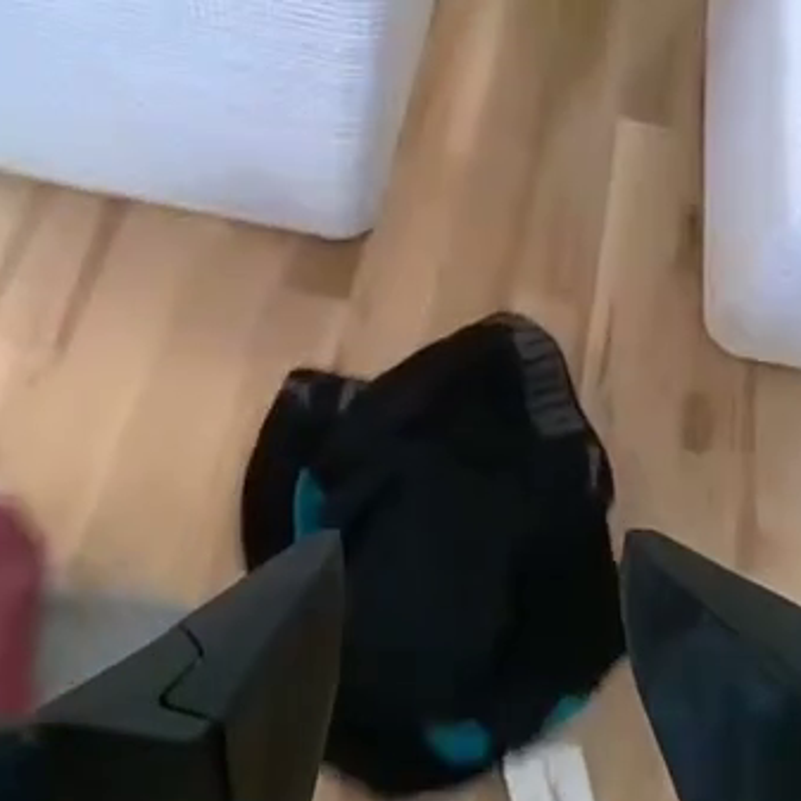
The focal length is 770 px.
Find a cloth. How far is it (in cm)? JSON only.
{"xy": [440, 462], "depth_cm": 33.3}
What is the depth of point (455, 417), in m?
0.341
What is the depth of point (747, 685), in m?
0.073
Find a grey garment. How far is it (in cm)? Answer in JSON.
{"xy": [96, 626], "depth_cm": 31.6}
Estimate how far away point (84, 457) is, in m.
0.373
